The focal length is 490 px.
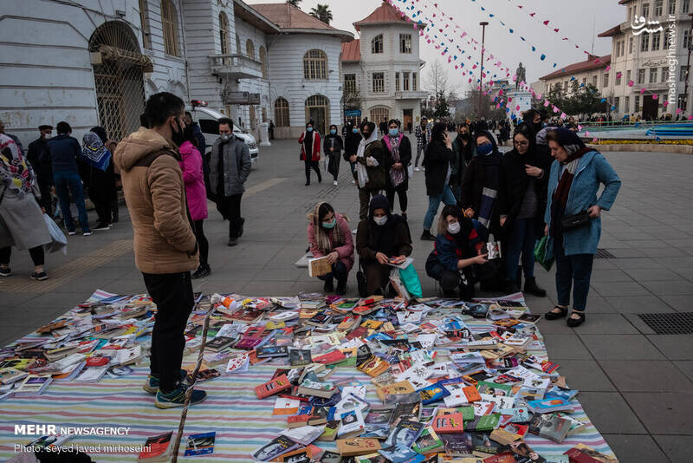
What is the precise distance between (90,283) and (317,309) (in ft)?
10.7

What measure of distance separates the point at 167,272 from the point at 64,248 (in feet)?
14.1

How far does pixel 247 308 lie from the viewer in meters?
5.32

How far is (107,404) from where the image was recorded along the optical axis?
3.56 metres

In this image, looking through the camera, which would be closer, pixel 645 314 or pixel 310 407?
pixel 310 407

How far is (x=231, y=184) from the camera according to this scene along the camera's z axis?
7688 millimetres

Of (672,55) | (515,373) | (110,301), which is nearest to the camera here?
(515,373)

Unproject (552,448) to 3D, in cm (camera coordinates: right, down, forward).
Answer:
(123, 130, 291)

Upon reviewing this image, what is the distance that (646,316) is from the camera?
4762 mm

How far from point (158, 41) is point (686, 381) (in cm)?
2186

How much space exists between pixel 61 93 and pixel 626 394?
11877mm

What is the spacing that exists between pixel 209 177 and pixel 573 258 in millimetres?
5707

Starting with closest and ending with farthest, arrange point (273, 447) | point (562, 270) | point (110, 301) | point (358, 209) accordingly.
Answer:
1. point (273, 447)
2. point (562, 270)
3. point (110, 301)
4. point (358, 209)

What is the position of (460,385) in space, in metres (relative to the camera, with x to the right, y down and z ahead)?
(0.85, 1.14, 3.61)

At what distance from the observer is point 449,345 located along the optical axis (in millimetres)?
4309

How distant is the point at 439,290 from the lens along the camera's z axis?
5789mm

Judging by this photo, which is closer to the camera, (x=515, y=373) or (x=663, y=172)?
(x=515, y=373)

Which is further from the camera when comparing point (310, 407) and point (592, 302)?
point (592, 302)

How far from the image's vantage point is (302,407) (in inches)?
135

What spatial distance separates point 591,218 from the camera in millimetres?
4336

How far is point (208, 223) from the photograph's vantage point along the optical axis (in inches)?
393

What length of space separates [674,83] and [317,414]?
59.1 m

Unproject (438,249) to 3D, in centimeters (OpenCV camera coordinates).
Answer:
(103, 20, 543)
